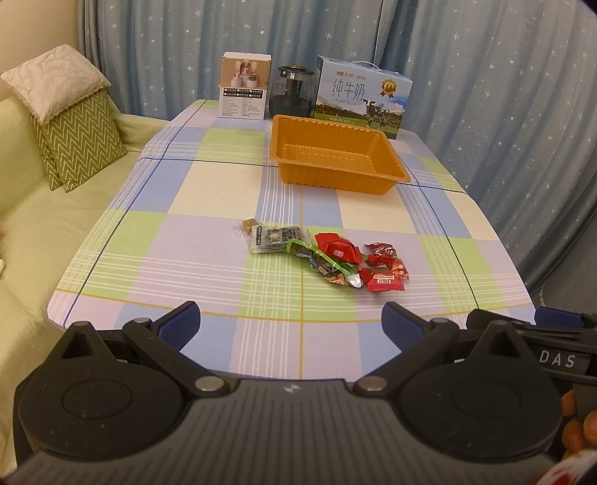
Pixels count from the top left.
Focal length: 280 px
In this picture, how far from the camera is the milk carton seen at (361, 99)? Measure in centimetres. Round it.
Answer: 73 cm
Camera-to-white product box seen at (244, 88) range? Measure in centimetres. Round it.
Answer: 70 cm
Tell me whether the green-edged nut bag seen at (328, 267) is closer to the camera than the empty orange plastic tray seen at (335, 179). Write 1 for yes and 0 for no.
Answer: 1
Find the depth of the surface at (374, 189). Measure in centimetres. Round it.
Answer: 54 cm
Find the distance between the surface at (246, 23) and the camera. Measure in centimetres. Round it.
Answer: 84 cm
What's the distance between the empty orange plastic tray seen at (335, 179) and the milk carton seen at (361, 99)? Measure in centimetres. Round it.
Answer: 38 cm
Can you tell if the surface at (402, 69) is more than 59 cm away from the camera? Write 1 for yes and 0 for no.
Answer: 1
Tell me the distance from the viewpoint to the surface at (469, 71). Measure in centimetres. Round it.
Answer: 73 cm
